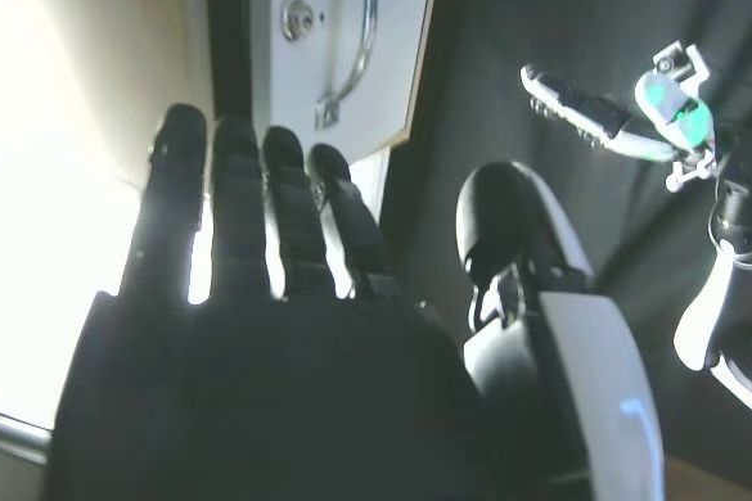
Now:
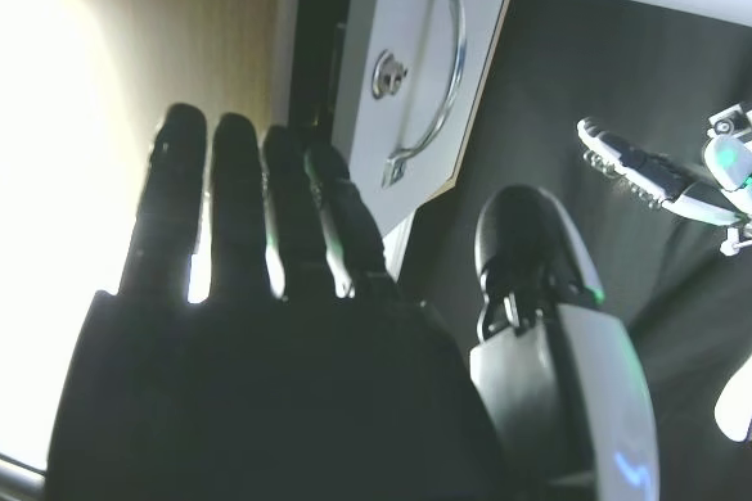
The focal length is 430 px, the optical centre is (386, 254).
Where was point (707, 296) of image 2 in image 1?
[673, 235]
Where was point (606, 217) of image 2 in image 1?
[573, 165]
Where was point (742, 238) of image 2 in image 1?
[683, 171]
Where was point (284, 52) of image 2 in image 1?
[197, 0]
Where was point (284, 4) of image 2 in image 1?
out of view
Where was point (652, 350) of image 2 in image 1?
[626, 292]
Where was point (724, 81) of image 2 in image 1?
[678, 19]
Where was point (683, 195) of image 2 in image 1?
[621, 132]
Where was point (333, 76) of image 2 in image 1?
[244, 20]
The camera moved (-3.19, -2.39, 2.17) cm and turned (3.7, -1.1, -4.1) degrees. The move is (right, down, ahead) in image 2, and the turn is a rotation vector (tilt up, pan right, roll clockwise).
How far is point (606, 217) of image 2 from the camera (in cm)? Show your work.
In image 1: (573, 165)
Lens distortion: small
Without the rotation = (573, 165) rotated by (-3.7, 1.1, 4.1) degrees = (586, 207)
Shift in x = 586 - 606 = -20 px
Pixels from centre = 586 - 386 = 200 px
Depth = (focal length * move right - pixels from centre * move ahead) / shift = (430 * (-3.19) - 200 * 2.17) / (-20) = (-1371.7 - 434) / (-20) = -1805.7 / (-20) = 90.3 cm
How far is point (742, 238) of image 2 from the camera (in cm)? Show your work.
In image 1: (683, 171)
Lens distortion: too large to triangulate
Depth ≈ 45.8 cm
